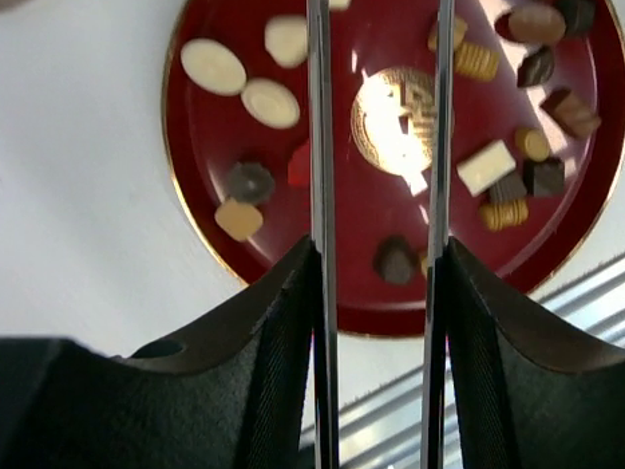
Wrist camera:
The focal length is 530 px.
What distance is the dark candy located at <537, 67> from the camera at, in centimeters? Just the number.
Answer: 34.8
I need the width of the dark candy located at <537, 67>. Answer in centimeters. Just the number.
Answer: 2.3
